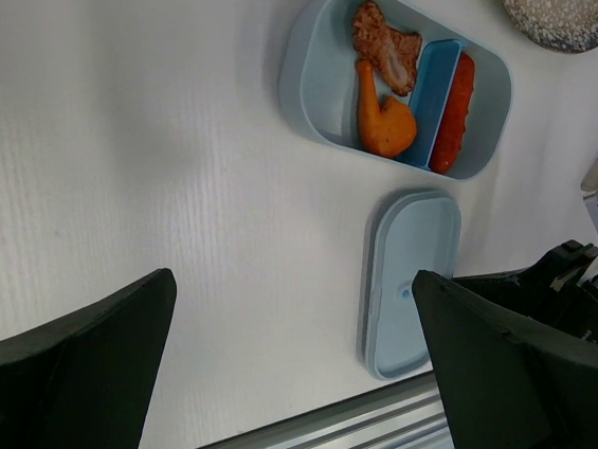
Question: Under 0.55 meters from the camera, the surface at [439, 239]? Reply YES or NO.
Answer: YES.

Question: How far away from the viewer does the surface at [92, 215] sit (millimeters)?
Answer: Approximately 256 millimeters.

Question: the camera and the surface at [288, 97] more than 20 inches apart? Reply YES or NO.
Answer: NO.

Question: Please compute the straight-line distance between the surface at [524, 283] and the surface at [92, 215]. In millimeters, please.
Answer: Approximately 322 millimeters.

